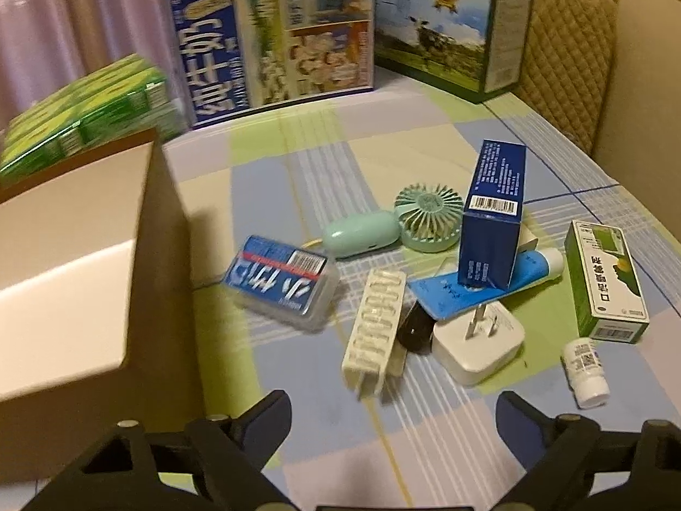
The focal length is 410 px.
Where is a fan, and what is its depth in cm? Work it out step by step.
Position in the image: (428, 213)
Endpoints: (426, 252), (429, 188)
Span in pixels = sqrt((429 - 426)^2 + (252 - 188)^2) = 64 px
Actual span ≈ 6.0 cm
Distance = focal length * actual span / span in pixels = 410 * 6.0 / 64 = 38.4 cm
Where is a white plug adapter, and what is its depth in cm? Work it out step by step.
Position in the image: (474, 343)
Endpoints: (442, 365), (511, 313)
Span in pixels = sqrt((511 - 442)^2 + (365 - 313)^2) = 86 px
Actual span ≈ 6.4 cm
Distance = focal length * actual span / span in pixels = 410 * 6.4 / 86 = 30.5 cm
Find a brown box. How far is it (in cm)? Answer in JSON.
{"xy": [83, 302], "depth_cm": 31.4}
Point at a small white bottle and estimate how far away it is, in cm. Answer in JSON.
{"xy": [583, 366], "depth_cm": 26.9}
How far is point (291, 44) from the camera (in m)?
0.46
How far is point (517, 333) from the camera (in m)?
0.28
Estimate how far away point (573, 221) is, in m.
0.36
